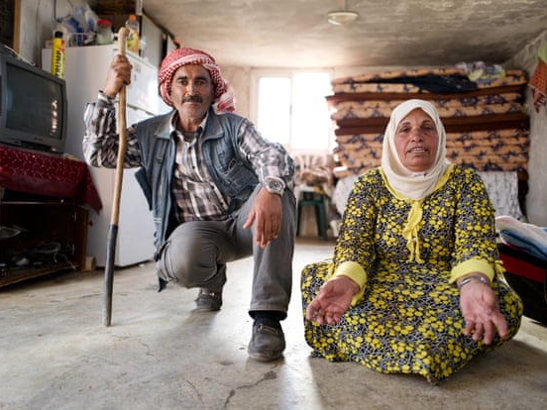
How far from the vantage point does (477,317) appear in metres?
1.28

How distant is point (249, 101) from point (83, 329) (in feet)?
18.9

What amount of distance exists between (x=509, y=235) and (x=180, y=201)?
149cm

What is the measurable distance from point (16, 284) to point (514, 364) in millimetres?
2714

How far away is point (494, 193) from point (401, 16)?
235cm

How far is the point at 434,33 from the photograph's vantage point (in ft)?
17.7

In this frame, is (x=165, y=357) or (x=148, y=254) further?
(x=148, y=254)

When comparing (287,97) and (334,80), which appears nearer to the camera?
(334,80)

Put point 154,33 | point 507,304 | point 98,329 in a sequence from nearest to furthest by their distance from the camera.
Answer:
point 507,304
point 98,329
point 154,33

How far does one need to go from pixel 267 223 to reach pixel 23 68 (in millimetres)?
2132

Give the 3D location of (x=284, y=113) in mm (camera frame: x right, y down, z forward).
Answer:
(175, -1400, 7307)

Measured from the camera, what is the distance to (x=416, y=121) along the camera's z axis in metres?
1.68

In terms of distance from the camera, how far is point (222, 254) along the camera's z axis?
1962mm

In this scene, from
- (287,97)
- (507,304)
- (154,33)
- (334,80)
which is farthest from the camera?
(287,97)

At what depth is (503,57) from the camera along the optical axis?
20.5 ft

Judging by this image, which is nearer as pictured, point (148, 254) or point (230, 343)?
point (230, 343)

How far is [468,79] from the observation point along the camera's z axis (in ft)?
19.1

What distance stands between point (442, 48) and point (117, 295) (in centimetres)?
507

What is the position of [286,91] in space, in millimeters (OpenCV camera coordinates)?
(206, -1737, 7321)

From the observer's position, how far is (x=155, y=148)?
2013 mm

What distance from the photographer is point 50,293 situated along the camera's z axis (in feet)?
8.84

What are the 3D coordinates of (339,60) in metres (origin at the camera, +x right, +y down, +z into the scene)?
(0.93, -2.03, 6.72)

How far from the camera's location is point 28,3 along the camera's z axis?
3554mm
